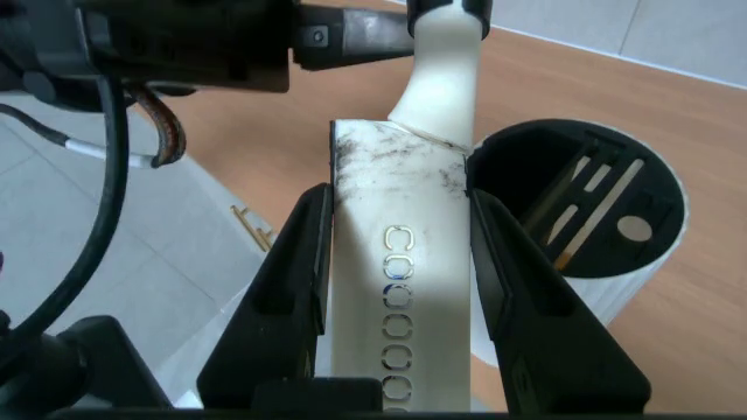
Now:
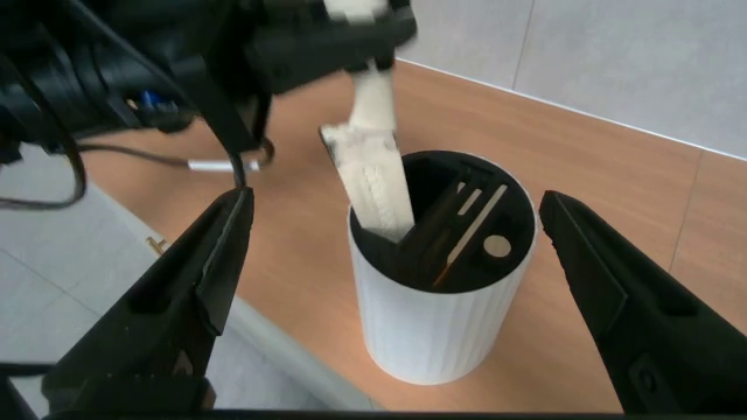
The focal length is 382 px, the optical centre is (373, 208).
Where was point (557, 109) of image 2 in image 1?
[675, 76]
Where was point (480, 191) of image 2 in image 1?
[609, 167]
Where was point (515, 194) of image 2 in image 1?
[656, 170]
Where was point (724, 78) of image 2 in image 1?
out of view
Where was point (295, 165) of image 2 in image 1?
hidden
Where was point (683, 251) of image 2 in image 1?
out of view
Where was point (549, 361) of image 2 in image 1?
[665, 360]
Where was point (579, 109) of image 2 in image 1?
[706, 75]
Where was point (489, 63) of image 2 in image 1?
[594, 25]
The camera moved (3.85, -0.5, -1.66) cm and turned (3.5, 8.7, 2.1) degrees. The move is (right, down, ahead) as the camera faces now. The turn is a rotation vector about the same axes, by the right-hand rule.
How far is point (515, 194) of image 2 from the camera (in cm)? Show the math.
Match in image 1: (656, 170)
Lens distortion: small
With the camera's turn undone = (656, 170) rotated by (-3.5, -8.7, -2.1) degrees = (573, 188)
Disparity in x = 573 − 515 = 58 px
Pixels from centre = 573 − 373 = 200 px
Depth = (focal length × move right − pixels from centre × move ahead) ÷ disparity = (382 × 3.85 − 200 × (-1.66)) ÷ 58 = (1470.7 − (-332)) ÷ 58 = 1802.7 ÷ 58 = 31.1 cm
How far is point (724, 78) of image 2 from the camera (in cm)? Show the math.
Match in image 1: out of view, so can't triangulate
Depth ≈ 50.8 cm
